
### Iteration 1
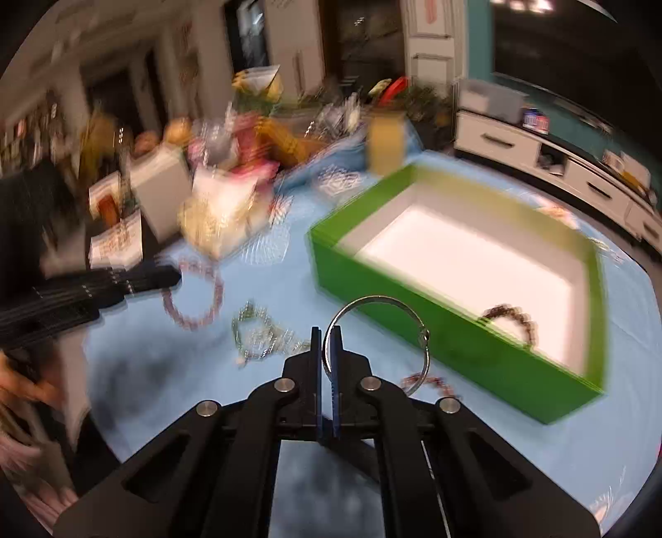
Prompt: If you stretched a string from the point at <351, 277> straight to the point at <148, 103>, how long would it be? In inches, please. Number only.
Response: 213.1

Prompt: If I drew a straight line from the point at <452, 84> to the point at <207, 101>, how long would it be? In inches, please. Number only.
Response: 121.5

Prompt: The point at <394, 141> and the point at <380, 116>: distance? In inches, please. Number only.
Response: 2.0


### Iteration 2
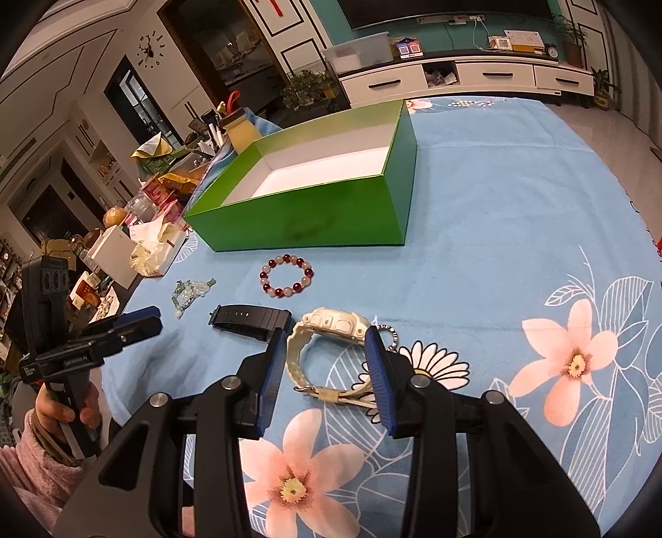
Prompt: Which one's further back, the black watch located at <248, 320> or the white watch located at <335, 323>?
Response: black watch

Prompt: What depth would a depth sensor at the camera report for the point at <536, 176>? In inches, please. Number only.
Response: 7.9

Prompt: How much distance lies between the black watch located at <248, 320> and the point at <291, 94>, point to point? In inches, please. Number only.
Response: 83.5

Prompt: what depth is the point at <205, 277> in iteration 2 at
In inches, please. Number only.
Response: 12.7

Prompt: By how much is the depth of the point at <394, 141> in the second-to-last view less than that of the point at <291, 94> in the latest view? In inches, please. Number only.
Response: 52.2

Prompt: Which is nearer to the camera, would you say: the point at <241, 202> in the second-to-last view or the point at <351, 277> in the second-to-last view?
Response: point at <351, 277> in the second-to-last view

